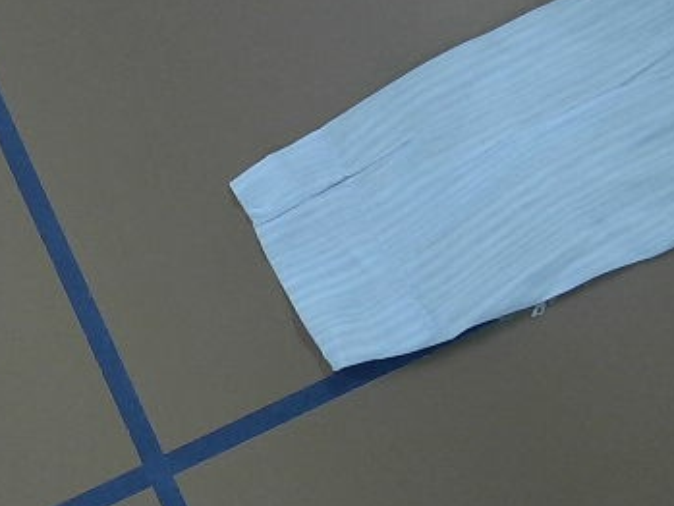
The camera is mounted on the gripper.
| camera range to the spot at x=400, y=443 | 39.3 cm |
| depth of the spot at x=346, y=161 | 41.5 cm |
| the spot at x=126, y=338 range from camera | 39.1 cm |
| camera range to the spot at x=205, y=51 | 42.1 cm |
